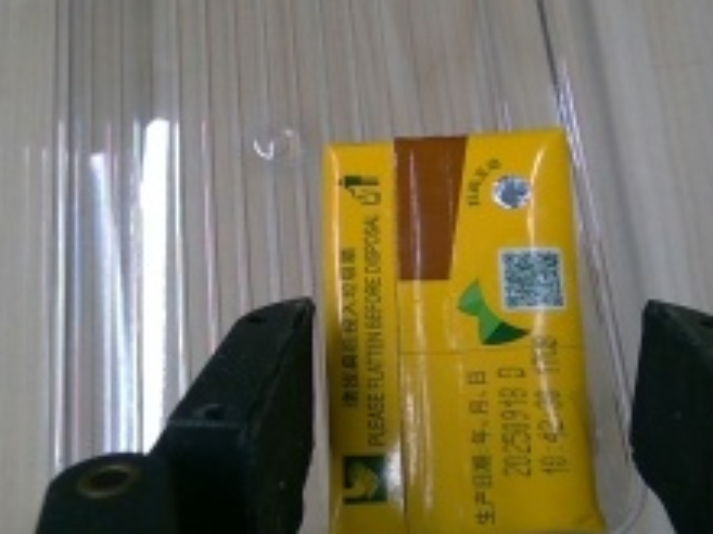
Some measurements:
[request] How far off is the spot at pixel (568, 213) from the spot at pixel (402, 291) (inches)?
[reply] 1.1 inches
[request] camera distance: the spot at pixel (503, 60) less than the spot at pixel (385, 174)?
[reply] no
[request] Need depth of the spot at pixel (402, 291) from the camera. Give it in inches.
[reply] 4.2 inches
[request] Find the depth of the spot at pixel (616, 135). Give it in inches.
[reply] 9.2 inches
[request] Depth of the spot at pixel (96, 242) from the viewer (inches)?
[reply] 9.4 inches
